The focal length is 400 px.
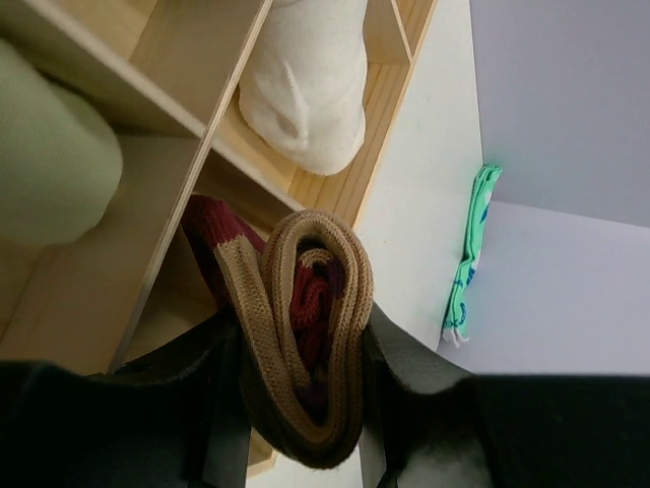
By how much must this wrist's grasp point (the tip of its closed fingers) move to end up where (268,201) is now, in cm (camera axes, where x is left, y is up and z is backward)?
(1.6, 3.6, -1.0)

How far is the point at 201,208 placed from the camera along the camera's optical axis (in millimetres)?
118

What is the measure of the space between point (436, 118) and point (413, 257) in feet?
0.549

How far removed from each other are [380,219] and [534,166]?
498 millimetres

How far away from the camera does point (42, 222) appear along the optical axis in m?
0.091

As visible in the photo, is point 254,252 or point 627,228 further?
point 627,228

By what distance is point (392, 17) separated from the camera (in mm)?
188

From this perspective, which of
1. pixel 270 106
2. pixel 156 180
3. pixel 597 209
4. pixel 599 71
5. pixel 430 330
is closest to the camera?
pixel 156 180

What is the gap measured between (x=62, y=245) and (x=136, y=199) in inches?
1.16

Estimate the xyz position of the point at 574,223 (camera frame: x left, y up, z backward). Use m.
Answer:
(-0.529, 0.049, -0.830)

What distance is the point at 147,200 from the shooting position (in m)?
0.108

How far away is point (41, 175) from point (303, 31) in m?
0.090

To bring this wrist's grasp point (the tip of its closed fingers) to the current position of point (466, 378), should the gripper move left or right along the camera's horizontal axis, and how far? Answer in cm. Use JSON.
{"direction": "right", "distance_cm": 1.8}

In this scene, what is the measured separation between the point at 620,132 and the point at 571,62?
0.155 metres

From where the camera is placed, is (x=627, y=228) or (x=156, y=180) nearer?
(x=156, y=180)

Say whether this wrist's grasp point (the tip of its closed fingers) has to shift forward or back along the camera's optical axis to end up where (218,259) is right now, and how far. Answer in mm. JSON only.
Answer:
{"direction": "back", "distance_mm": 41}

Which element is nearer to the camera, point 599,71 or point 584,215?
point 599,71

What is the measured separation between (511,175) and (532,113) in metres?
0.215

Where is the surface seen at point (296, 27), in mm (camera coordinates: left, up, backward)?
(9, 71, -129)

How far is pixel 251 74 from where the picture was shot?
14.7 centimetres

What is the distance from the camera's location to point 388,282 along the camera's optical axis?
0.436 meters

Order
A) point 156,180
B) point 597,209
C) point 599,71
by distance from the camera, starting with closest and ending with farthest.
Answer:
point 156,180
point 599,71
point 597,209

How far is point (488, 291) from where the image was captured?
0.861m

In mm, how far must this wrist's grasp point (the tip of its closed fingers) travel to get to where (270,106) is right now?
73

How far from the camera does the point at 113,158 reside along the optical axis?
0.316 ft

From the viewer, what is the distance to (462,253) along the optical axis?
811 mm

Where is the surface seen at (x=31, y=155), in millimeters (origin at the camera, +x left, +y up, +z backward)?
(59, 18, -79)
